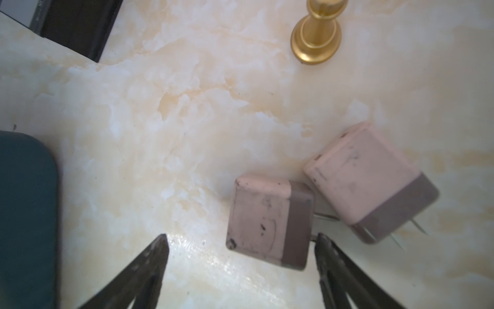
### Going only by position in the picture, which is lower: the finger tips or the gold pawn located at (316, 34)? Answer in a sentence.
In the picture, the finger tips appear lower than the gold pawn located at (316, 34).

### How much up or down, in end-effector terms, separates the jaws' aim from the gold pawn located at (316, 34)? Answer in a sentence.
Go 9.9 cm up.

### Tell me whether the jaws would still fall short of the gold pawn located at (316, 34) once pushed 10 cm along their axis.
no

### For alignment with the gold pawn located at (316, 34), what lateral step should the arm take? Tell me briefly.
From here, 4.1 cm to the right.

